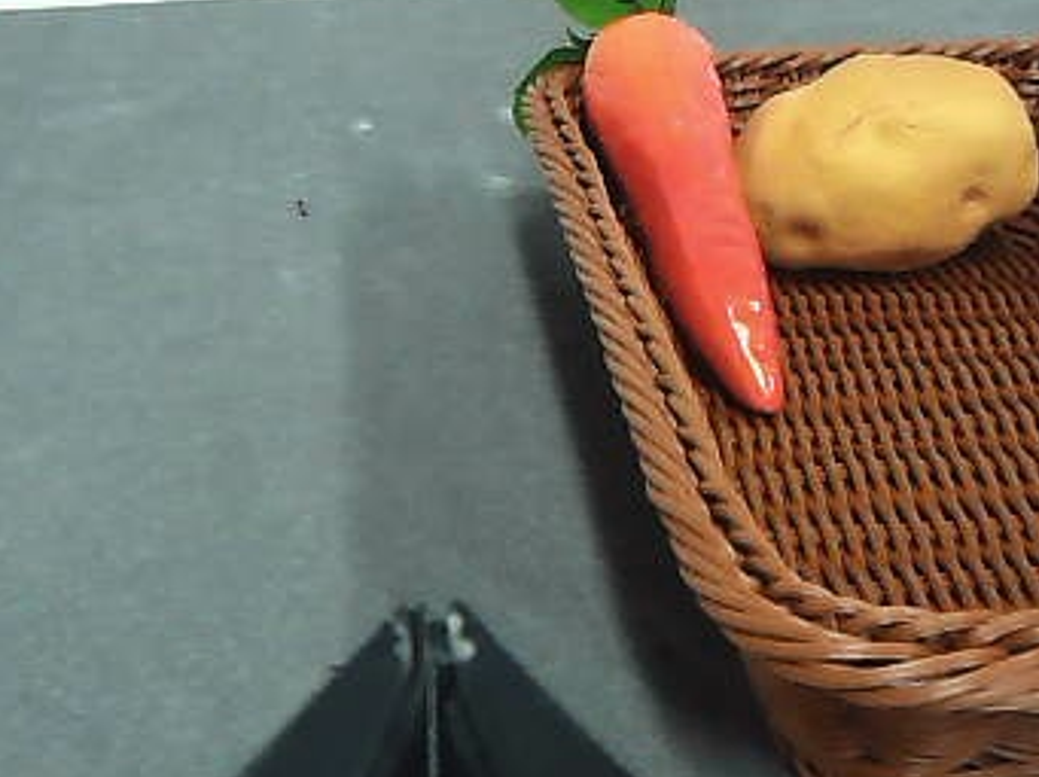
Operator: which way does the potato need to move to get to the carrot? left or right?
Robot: Left.
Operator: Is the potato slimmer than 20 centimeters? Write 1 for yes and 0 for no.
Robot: 1
